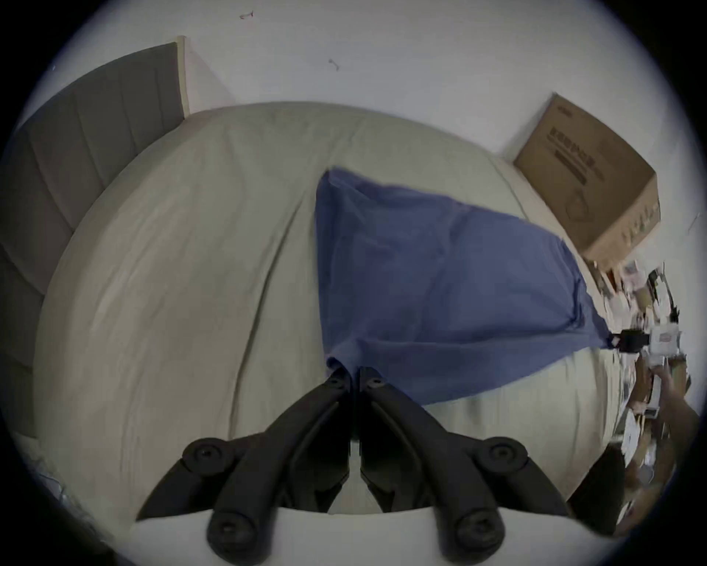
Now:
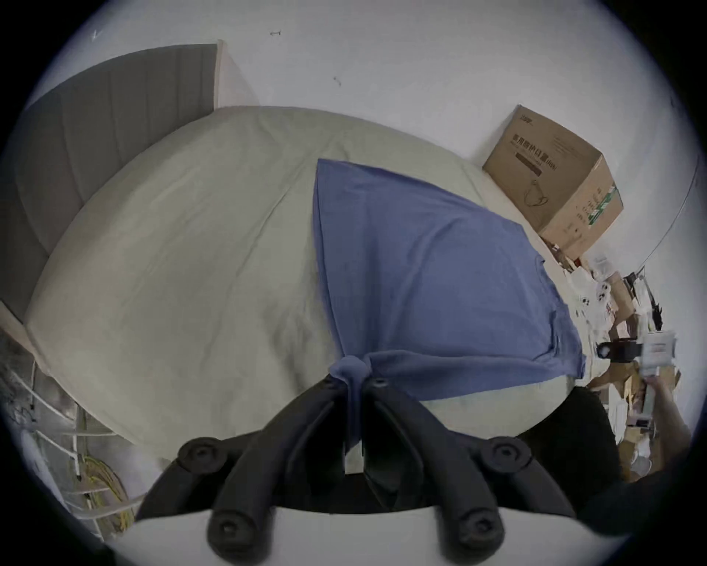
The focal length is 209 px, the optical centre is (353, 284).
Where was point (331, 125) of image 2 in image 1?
[329, 125]
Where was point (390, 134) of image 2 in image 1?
[407, 129]
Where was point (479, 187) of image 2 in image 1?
[523, 202]
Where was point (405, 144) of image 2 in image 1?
[431, 144]
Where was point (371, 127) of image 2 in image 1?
[382, 121]
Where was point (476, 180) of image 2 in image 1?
[516, 189]
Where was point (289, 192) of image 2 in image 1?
[259, 319]
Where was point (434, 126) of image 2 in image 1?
[458, 115]
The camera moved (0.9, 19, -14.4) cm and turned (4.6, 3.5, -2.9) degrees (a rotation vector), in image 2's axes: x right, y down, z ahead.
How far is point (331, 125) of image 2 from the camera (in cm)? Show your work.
Same point in image 1: (329, 125)
Lens distortion: too large to triangulate
Depth ≈ 60.1 cm
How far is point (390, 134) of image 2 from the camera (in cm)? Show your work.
Same point in image 1: (407, 129)
Lens distortion: too large to triangulate
Depth ≈ 72.5 cm
